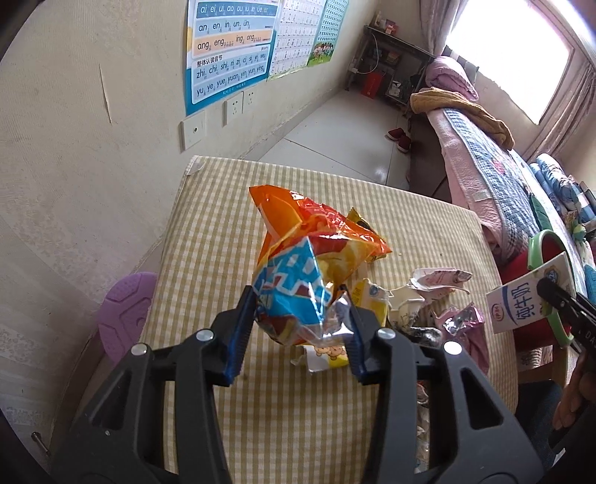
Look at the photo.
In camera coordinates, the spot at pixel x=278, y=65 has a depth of 69.1 centimeters.
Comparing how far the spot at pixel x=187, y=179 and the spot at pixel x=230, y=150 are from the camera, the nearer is the spot at pixel x=187, y=179.
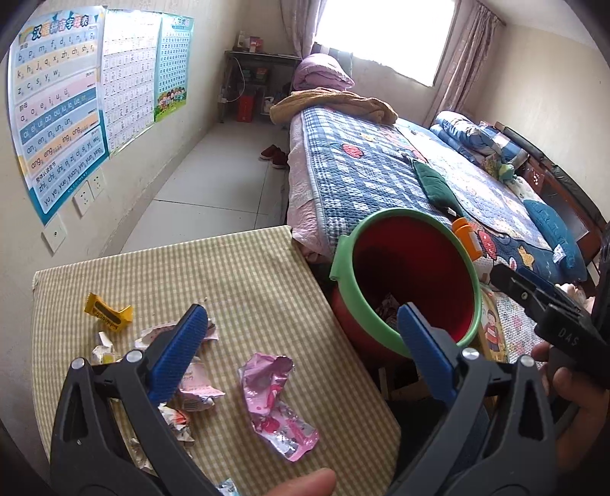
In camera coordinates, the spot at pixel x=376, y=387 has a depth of 27.1 centimeters.
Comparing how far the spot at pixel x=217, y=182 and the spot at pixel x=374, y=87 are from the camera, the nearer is the spot at pixel x=217, y=182.
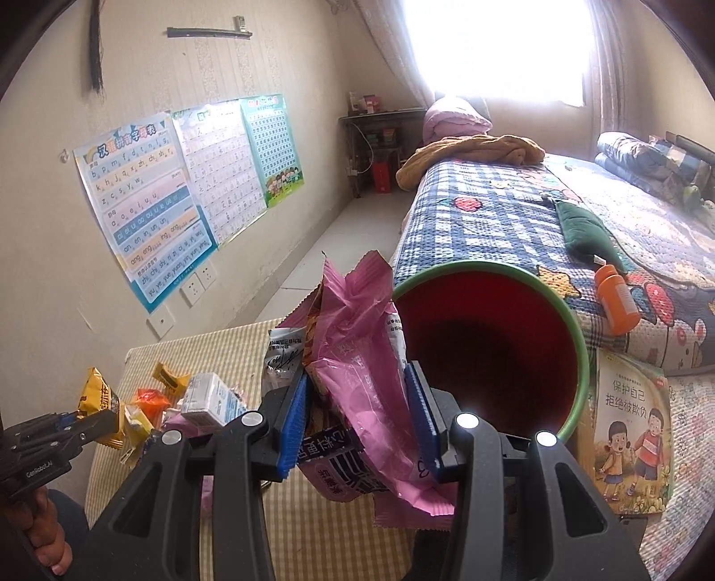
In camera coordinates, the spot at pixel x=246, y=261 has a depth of 115.6 centimeters.
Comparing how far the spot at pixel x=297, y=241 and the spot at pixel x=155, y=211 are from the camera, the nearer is the spot at pixel x=155, y=211.
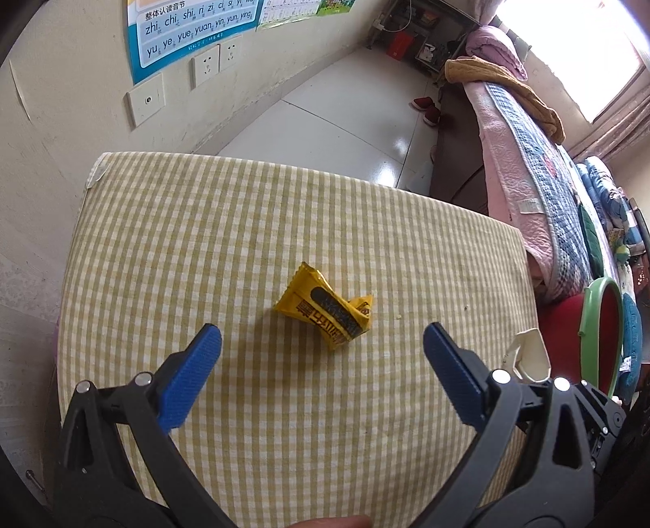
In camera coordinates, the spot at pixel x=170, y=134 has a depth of 46.6 centimeters.
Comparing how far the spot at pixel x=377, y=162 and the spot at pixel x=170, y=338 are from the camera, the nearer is the spot at pixel x=170, y=338.
